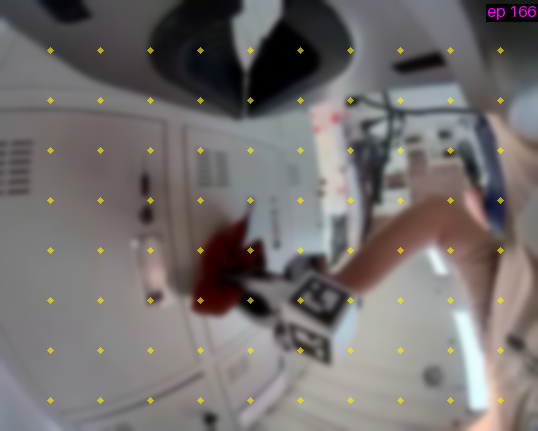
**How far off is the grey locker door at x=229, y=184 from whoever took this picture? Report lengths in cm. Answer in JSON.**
{"estimate_cm": 29.4}

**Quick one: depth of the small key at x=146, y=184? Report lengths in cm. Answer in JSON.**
{"estimate_cm": 15.2}

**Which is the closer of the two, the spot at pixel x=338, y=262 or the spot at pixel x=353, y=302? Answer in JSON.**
{"estimate": "spot at pixel x=353, y=302"}

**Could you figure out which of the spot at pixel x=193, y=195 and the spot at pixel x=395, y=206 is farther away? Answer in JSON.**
{"estimate": "spot at pixel x=395, y=206"}

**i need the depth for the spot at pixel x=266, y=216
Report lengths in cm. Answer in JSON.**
{"estimate_cm": 38.3}

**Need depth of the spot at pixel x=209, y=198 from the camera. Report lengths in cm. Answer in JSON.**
{"estimate_cm": 25.9}

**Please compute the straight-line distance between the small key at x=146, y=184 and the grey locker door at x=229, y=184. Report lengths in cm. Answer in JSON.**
{"estimate_cm": 15.7}

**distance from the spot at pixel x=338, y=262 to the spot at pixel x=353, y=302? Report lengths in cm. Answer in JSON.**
{"estimate_cm": 362.9}

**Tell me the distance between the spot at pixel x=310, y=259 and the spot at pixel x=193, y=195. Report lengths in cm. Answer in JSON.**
{"estimate_cm": 21.6}

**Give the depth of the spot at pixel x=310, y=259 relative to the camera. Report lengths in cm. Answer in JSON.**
{"estimate_cm": 27.5}

